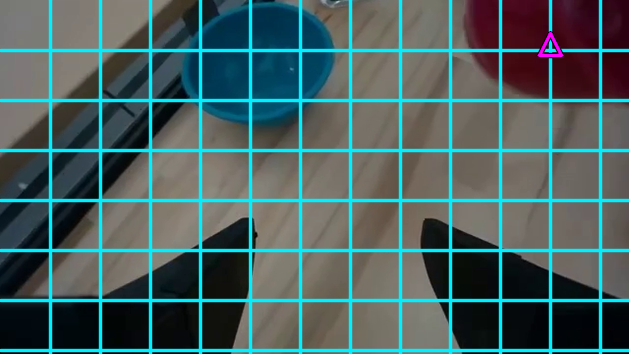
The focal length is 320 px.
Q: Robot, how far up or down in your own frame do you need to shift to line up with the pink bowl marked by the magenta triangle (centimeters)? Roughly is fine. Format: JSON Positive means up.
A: {"up_cm": 6}
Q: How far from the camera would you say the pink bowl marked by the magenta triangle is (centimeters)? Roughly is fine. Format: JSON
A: {"answer_cm": 12}
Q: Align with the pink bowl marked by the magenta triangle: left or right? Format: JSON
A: {"answer": "right"}
